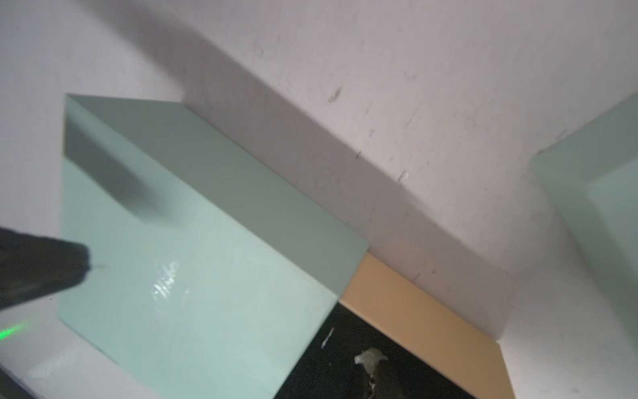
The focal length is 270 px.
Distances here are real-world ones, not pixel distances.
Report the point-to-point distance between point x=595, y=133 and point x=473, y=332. My estimate is 67 mm.
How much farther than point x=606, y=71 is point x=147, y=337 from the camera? It's 35 mm farther away.
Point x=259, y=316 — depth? That's 79 mm.
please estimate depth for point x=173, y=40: Looks like 105 mm.
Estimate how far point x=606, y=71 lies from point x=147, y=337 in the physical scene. 157 mm or so.
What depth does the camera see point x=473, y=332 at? I'd estimate 89 mm.
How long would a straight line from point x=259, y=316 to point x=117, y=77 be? 107 mm or so.
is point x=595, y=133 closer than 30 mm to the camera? no
